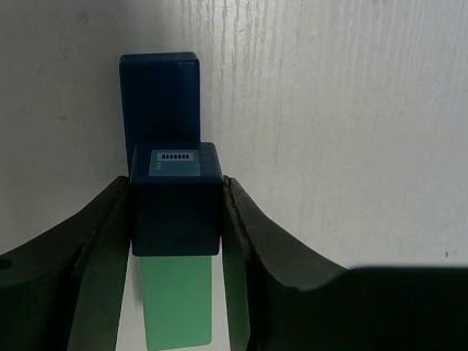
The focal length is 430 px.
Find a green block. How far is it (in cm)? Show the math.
Position in the image: (177, 307)
Endpoints: (143, 304), (211, 301)
Apparent span = √((211 - 143)² + (304 - 301)²) = 68 px
Physical span ≈ 2.9 cm
Depth = focal length × physical span / apparent span = 430 × 2.9 / 68 = 18.3 cm
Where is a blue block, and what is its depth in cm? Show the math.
Position in the image: (159, 96)
Endpoints: (123, 112), (199, 107)
Apparent span = √((199 - 123)² + (112 - 107)²) = 76 px
Physical span ≈ 2.9 cm
Depth = focal length × physical span / apparent span = 430 × 2.9 / 76 = 16.4 cm
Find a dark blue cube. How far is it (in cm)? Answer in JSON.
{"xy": [175, 205], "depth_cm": 14.1}
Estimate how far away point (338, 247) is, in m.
0.22
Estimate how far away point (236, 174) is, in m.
0.20
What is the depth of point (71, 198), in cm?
19.0
